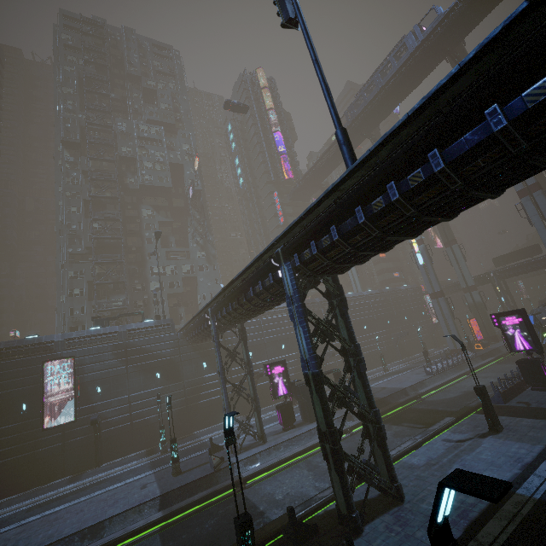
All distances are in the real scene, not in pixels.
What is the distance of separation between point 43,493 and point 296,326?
28.3 m

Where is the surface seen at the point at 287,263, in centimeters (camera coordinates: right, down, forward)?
(72, -48, 1323)

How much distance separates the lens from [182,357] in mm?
34531

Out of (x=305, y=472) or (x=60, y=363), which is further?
(x=60, y=363)

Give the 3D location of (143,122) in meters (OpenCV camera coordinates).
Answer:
(-28.45, -33.15, 60.09)

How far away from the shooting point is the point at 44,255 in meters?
71.2

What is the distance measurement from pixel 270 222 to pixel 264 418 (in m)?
47.3

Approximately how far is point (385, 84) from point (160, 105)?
158 ft

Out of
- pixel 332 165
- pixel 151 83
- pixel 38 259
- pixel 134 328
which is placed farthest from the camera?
pixel 38 259

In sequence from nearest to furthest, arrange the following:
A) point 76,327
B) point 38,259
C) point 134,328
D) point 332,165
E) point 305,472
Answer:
point 305,472 < point 134,328 < point 76,327 < point 332,165 < point 38,259

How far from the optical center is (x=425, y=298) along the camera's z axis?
202ft

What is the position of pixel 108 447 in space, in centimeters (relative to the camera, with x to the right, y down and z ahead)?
(-1723, 1830, 2864)

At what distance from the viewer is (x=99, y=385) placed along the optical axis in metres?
30.0

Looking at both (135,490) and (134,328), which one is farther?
(134,328)

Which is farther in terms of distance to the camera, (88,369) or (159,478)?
(88,369)

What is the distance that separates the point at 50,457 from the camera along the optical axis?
26.5m

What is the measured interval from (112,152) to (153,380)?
49842mm

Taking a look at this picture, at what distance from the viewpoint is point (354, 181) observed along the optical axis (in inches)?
365

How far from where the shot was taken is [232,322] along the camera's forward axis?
22453mm

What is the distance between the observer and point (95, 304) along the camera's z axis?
138 ft

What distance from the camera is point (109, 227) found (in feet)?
157

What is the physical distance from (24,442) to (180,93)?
73534mm

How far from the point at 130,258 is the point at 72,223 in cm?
1062
